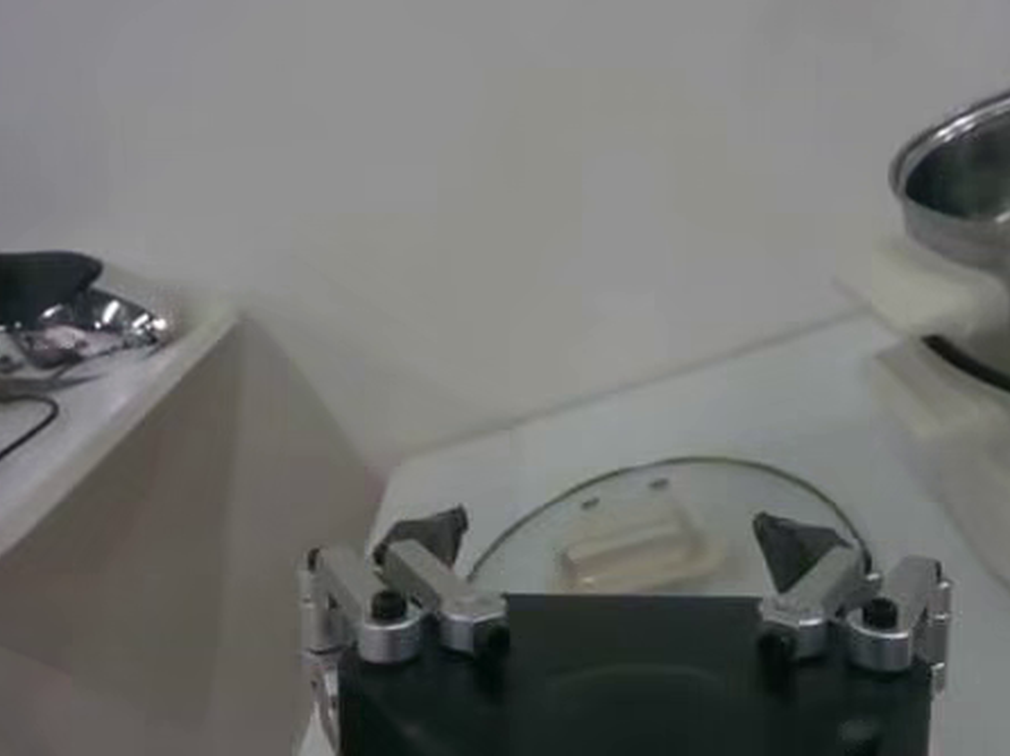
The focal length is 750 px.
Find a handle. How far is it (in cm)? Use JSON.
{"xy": [927, 295], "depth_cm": 30.9}
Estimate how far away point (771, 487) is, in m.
0.533
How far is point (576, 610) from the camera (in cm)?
16.3
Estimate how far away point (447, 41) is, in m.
0.594
